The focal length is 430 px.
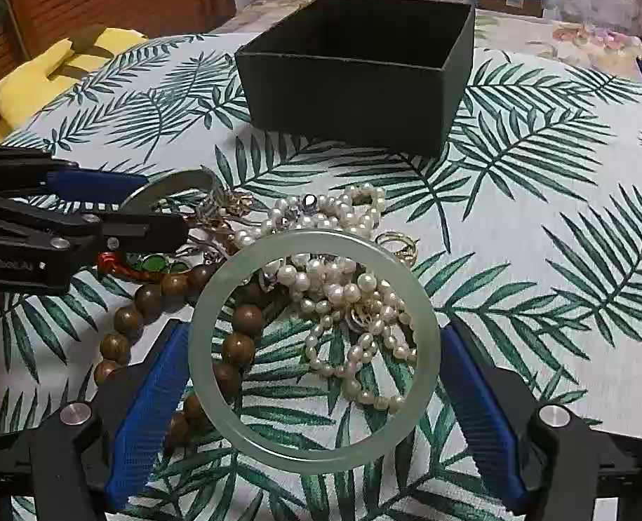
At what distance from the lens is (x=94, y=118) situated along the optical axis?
0.34m

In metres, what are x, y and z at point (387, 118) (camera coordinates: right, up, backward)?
(0.037, 0.078, -0.229)

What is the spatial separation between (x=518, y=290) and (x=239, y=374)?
0.395 ft

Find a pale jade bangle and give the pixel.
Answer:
(313, 449)

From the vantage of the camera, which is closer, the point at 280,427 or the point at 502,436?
the point at 502,436

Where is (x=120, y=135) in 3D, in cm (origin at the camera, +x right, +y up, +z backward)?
(-15.8, 9.6, -30.4)

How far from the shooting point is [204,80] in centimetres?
34.6

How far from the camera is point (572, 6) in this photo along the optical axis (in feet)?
4.94

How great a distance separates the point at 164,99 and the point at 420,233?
25.8cm

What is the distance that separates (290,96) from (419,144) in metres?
0.08

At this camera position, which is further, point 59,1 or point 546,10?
point 546,10

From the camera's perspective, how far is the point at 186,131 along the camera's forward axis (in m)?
0.29

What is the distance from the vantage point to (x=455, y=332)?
10.7 centimetres

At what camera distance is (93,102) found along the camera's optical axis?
362mm

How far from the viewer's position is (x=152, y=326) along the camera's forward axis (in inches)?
7.22

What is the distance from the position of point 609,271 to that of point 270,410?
16.2cm

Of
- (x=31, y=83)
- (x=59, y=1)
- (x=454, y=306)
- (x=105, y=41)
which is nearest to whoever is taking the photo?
(x=454, y=306)

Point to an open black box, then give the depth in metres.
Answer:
(353,96), 0.227 metres

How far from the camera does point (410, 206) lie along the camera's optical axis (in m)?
0.21
